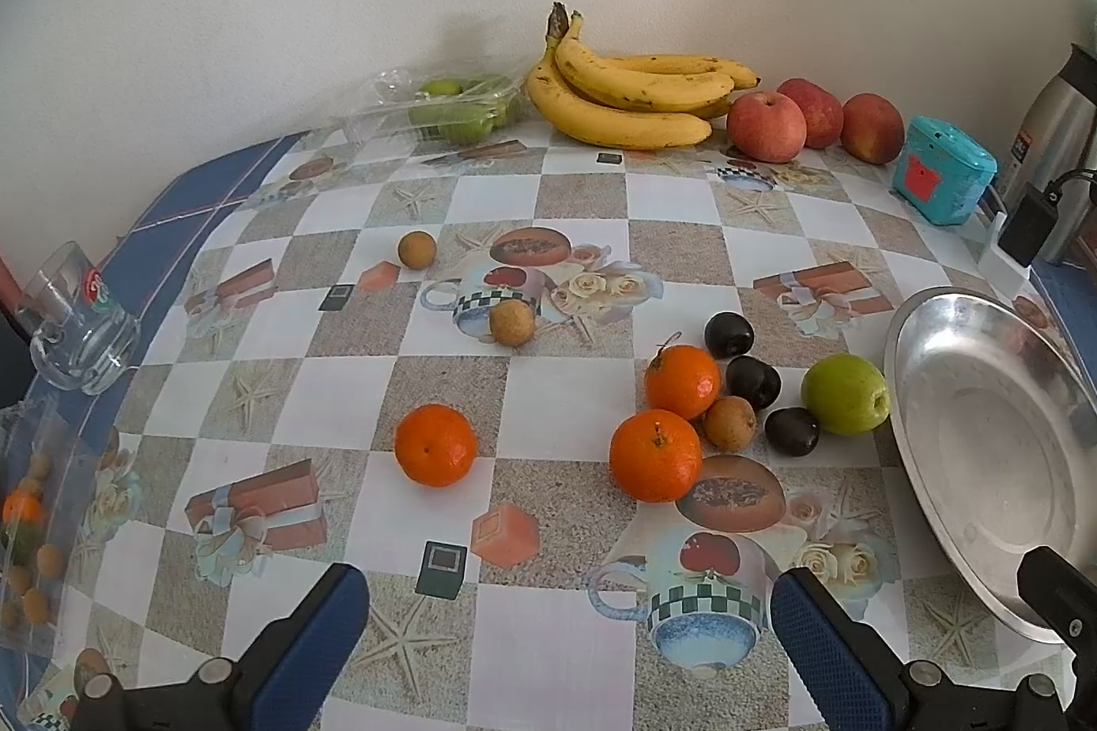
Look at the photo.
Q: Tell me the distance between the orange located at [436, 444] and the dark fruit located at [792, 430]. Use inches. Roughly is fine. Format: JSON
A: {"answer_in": 6}
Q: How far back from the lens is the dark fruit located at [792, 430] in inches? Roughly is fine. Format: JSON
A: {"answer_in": 8}
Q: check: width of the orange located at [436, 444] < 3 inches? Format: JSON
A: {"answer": true}
